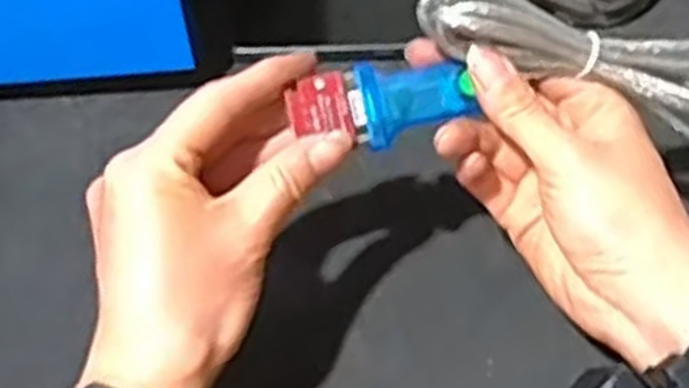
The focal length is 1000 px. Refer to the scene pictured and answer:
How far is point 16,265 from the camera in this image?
0.502 metres

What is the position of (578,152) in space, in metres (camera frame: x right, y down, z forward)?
(0.089, -0.016, 0.374)

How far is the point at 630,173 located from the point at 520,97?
0.168ft

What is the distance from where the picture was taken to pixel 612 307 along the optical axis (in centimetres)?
37.5

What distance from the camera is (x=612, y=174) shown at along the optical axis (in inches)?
14.55

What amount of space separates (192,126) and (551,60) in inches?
5.59

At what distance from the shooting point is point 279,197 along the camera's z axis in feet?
1.238

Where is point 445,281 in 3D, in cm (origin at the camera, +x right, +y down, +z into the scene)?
(4.8, 4.1, 47.1)

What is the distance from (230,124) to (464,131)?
0.090 meters

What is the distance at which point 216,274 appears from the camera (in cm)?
36.0

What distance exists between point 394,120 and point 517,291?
113mm

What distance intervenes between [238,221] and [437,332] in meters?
0.128

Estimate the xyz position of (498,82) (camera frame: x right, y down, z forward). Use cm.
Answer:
(6.0, -4.3, 38.6)

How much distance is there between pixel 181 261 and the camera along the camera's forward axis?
0.354 metres

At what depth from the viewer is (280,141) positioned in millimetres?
400

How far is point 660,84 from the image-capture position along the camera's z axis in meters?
0.394

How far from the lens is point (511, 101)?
0.383 meters

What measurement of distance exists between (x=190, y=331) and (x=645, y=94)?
200 mm
